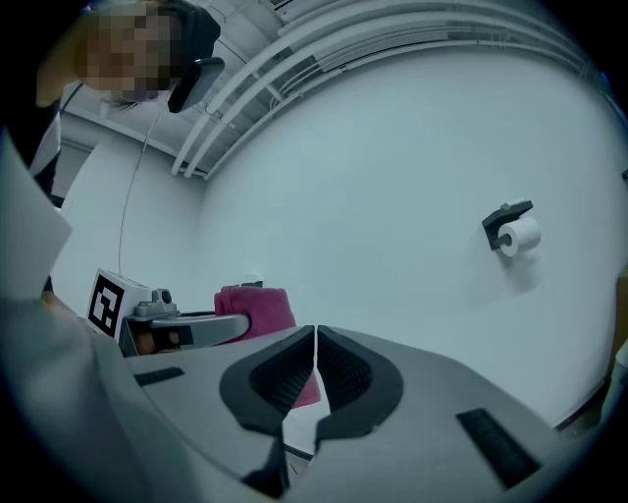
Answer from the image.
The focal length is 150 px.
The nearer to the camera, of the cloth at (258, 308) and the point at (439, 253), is the cloth at (258, 308).
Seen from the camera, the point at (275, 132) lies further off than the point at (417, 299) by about 24 in.
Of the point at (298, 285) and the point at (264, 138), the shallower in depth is the point at (298, 285).
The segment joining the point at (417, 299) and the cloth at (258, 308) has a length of 18 in.
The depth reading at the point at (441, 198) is 16 in.
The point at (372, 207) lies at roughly 20 in from the camera.
